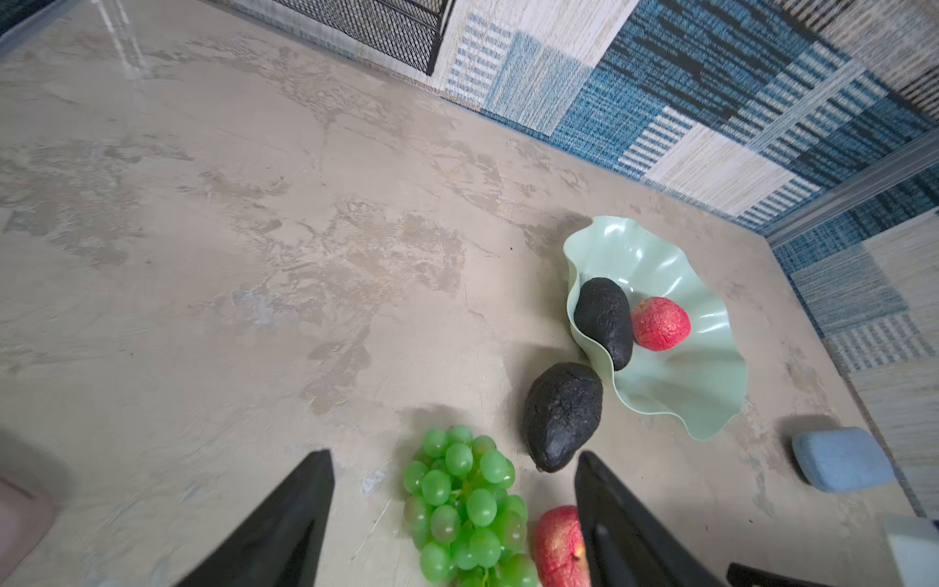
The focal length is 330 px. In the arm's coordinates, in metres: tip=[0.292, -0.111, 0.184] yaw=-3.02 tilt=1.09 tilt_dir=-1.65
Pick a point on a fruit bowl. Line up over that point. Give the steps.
Fruit bowl: pixel (686, 382)
Going straight down, the gripper lands at: (357, 500)
Gap right in the picture ≈ 0.337 m
Gap up in the picture ≈ 0.105 m
Picture right, in the arm's axes = (cos(yaw), sin(yaw)) = (cos(-3.02), sin(-3.02)) = (-0.993, -0.121)
Picture up, in the arm's axes = (-sin(yaw), cos(yaw)) = (0.121, -0.993)
Move = gap right × picture right + gap up × picture up = 0.337 × (-0.993, -0.121) + 0.105 × (0.121, -0.993) = (-0.322, -0.145) m
New position = tip + move = (0.292, -0.111) + (-0.322, -0.145) = (-0.030, -0.256) m
Length of the move = √((-0.322)² + (-0.145)²) = 0.353 m
Lined up already (within 0.02 m)? 0.353 ≥ 0.02, so no
